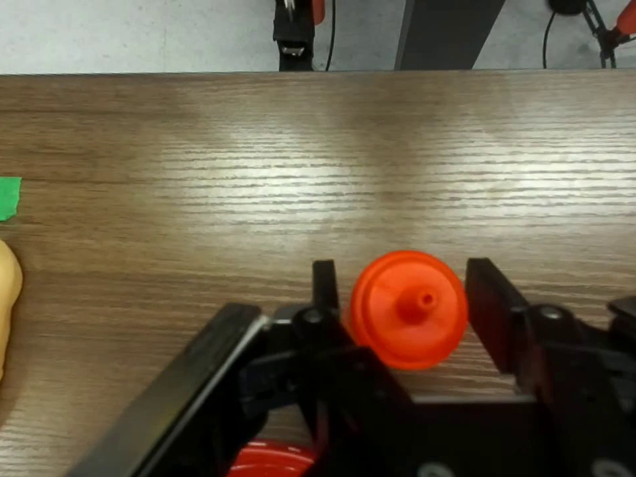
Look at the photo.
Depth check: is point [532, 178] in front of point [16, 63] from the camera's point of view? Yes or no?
yes
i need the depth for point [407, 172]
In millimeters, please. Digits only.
249
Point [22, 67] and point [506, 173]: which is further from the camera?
point [22, 67]
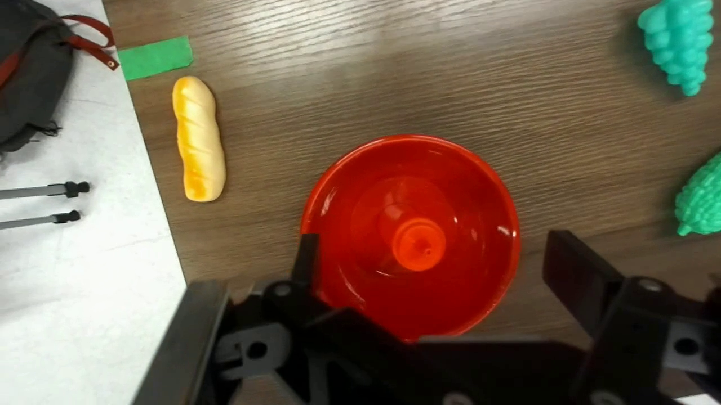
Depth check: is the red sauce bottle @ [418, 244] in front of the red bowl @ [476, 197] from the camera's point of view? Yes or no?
yes
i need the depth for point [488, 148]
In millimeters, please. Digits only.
343
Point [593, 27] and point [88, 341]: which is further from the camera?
point [88, 341]
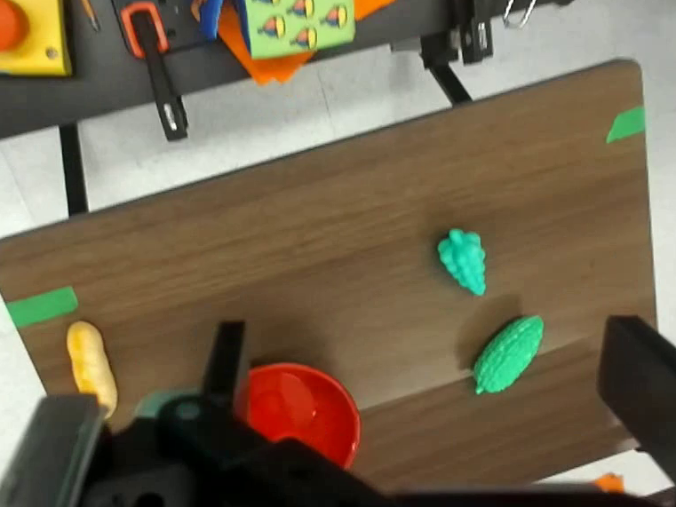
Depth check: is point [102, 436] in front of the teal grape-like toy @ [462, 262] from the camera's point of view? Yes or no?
yes
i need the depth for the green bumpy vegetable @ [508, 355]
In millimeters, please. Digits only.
686
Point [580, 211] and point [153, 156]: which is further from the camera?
point [153, 156]
